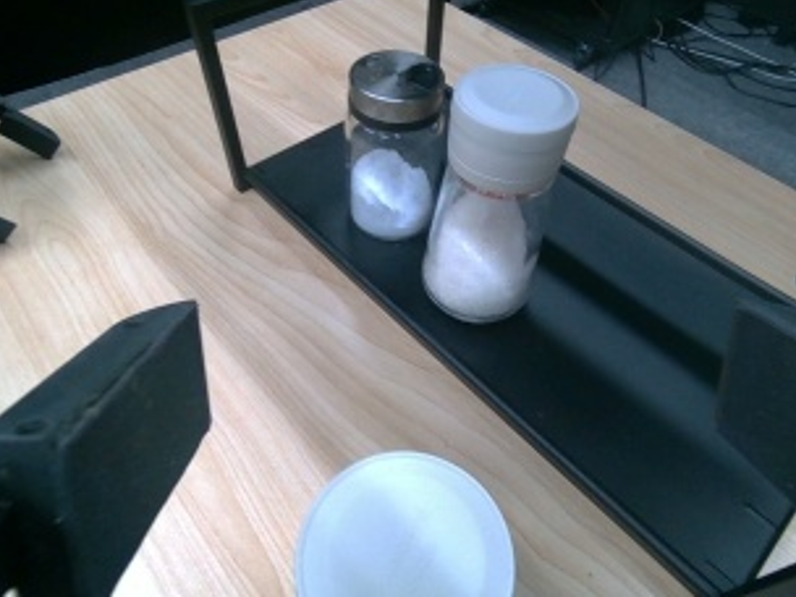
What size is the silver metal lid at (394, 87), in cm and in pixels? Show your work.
Physical size ≈ 4.9 cm
Opposite edges: (349, 87), (443, 87)
Size in the image = 443 − 349 = 94 px
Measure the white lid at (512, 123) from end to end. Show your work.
Physical size ≈ 5.8 cm
Opposite edges: (505, 193), (519, 65)
Size in the image = √((519 − 505)² + (193 − 65)²) = 129 px
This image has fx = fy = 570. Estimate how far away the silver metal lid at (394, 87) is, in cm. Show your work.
Depth = focal length × physical size ÷ size in the image = 570 × 4.9 ÷ 94 = 29.7 cm
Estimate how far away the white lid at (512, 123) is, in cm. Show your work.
Depth = focal length × physical size ÷ size in the image = 570 × 5.8 ÷ 129 = 25.6 cm
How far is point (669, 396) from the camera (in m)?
0.299
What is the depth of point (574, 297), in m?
0.341
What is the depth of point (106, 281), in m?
0.349
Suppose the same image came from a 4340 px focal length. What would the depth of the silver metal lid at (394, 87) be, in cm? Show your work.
Depth = focal length × physical size ÷ size in the image = 4340 × 4.9 ÷ 94 = 226.2 cm
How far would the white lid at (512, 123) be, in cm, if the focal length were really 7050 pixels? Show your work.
Depth = focal length × physical size ÷ size in the image = 7050 × 5.8 ÷ 129 = 317.0 cm
